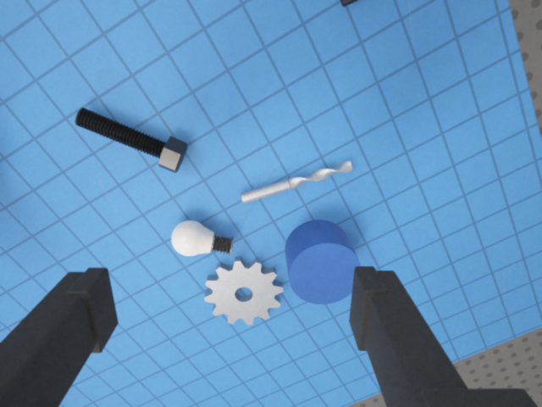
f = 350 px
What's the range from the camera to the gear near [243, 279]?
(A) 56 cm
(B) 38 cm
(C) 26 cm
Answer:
C
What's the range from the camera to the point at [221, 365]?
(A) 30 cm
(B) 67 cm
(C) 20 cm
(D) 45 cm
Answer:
A
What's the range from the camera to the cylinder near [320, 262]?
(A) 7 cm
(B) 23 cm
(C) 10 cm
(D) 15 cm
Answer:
B
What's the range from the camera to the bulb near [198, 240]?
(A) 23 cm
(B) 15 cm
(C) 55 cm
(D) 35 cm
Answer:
A
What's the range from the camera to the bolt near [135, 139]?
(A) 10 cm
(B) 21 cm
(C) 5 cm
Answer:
B
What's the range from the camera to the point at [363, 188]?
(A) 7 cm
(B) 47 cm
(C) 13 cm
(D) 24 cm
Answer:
D
